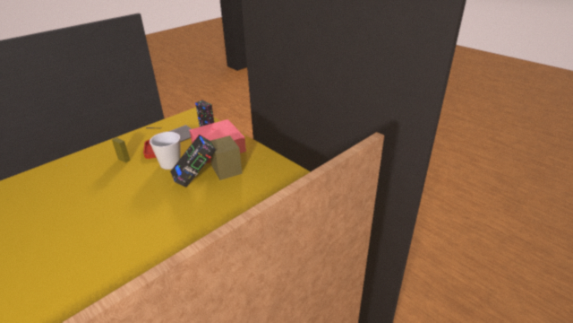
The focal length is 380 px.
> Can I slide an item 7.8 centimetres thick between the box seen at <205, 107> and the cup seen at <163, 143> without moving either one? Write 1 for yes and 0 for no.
1
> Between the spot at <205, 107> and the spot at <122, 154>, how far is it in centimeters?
28.3 centimetres
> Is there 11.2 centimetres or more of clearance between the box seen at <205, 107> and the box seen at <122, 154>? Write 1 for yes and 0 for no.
1
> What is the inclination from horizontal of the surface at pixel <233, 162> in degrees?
90°
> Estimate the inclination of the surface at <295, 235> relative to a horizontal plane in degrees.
90°
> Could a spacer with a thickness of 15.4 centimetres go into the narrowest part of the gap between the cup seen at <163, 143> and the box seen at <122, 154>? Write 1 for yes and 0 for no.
0
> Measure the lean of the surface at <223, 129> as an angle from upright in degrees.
90°
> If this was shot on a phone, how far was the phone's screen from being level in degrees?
56°
